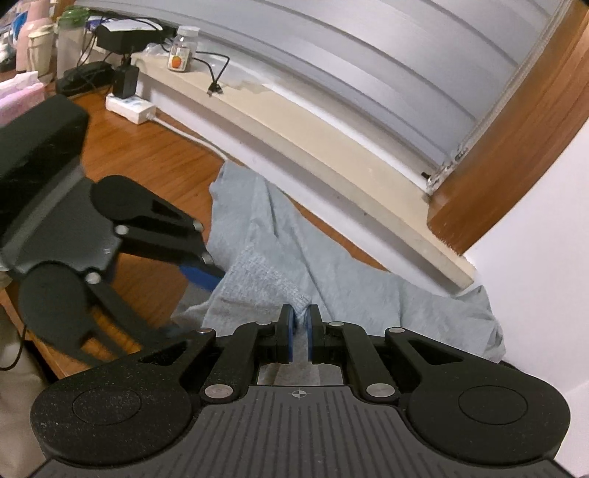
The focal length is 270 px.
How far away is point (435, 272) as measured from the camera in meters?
0.418

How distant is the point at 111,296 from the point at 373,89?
416 mm

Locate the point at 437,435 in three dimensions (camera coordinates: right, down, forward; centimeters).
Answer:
(2.7, 3.6, 4.1)

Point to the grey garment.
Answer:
[295,265]

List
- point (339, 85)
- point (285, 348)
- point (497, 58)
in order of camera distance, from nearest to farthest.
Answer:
point (285, 348) → point (497, 58) → point (339, 85)

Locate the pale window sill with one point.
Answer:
(331, 154)

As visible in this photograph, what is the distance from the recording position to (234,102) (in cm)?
37.7

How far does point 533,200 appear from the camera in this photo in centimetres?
27.9

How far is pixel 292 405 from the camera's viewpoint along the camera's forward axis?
53 mm

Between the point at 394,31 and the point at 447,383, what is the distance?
17.13 inches

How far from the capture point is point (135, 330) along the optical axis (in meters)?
0.120

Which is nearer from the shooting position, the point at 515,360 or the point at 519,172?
the point at 519,172

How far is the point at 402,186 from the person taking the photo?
423 mm

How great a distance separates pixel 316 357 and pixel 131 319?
99 mm

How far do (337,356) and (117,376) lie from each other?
0.231ft

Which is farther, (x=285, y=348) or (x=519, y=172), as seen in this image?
(x=519, y=172)

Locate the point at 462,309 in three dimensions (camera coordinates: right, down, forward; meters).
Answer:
(0.234, 0.082, 0.340)

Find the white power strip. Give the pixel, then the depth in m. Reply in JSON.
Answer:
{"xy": [130, 107], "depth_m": 0.405}

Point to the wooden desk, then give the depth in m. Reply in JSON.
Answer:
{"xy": [147, 161], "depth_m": 0.379}

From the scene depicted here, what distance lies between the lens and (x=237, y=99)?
0.386 metres

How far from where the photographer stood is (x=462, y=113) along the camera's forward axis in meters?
0.317
